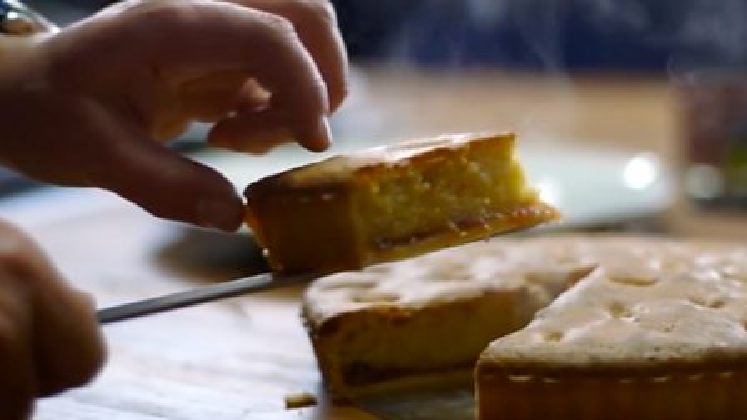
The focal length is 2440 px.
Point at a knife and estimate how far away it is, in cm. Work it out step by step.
Pixel: (202, 295)
Opposite edges: (97, 315), (324, 274)
Apparent span = sqrt((324 - 97)^2 + (315 - 274)^2) = 231 px
True span: about 8.2 cm
Distance = focal length * true span / apparent span = 2440 * 8.2 / 231 = 86.6 cm
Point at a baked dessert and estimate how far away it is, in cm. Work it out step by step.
Pixel: (392, 204)
Opposite edges: (249, 224), (526, 180)
Apparent span = sqrt((526 - 249)^2 + (224 - 180)^2) = 280 px
True span: about 10.3 cm
Distance = focal length * true span / apparent span = 2440 * 10.3 / 280 = 89.8 cm
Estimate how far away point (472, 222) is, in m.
0.905
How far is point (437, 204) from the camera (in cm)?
90.3
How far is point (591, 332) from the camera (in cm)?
88.7
